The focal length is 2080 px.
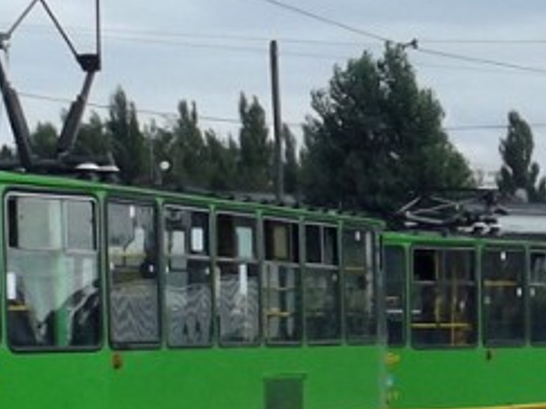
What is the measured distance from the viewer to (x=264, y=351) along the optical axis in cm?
1957

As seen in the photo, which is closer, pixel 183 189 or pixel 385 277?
pixel 183 189

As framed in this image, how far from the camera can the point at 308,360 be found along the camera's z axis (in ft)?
68.2

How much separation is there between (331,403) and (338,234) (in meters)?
1.74

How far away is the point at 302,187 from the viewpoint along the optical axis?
68.5m

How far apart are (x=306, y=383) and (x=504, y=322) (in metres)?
6.59

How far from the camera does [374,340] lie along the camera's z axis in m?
22.8

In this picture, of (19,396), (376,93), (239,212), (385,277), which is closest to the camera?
(19,396)

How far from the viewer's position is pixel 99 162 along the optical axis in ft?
56.9

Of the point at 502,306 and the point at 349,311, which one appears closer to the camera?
the point at 349,311

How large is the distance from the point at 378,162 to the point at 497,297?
116 ft

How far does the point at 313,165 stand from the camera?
205ft

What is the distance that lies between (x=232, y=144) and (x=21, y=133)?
59.0m

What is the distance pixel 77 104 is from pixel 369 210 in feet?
25.8

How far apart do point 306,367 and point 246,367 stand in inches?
65.4

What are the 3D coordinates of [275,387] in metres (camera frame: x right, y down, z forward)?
(0.02, 1.75, 19.92)

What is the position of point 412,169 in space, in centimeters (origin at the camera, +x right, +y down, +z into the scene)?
(409, -103, 6167)

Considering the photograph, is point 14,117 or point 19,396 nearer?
point 19,396

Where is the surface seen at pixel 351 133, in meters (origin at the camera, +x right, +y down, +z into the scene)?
(2.33, -2.10, 62.00)

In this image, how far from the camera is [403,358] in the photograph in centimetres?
2495

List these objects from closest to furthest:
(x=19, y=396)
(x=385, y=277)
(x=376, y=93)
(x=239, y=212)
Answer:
(x=19, y=396) < (x=239, y=212) < (x=385, y=277) < (x=376, y=93)

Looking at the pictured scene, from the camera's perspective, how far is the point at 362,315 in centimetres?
2235

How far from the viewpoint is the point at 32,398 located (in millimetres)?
15558
